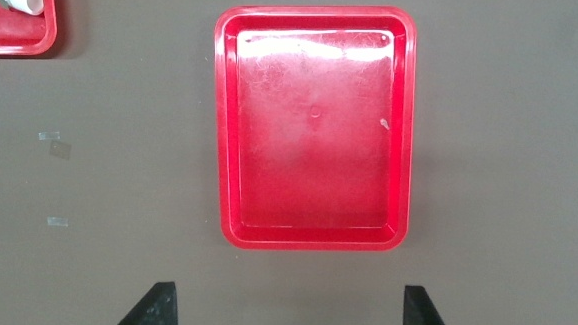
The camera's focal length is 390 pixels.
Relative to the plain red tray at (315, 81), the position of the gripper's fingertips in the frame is lower.
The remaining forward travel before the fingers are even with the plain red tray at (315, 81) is 39.3 centimeters.
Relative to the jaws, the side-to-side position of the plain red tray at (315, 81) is 0.9 centimeters to the right.
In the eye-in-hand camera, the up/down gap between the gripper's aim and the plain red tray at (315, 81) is 11.4 centimeters up.
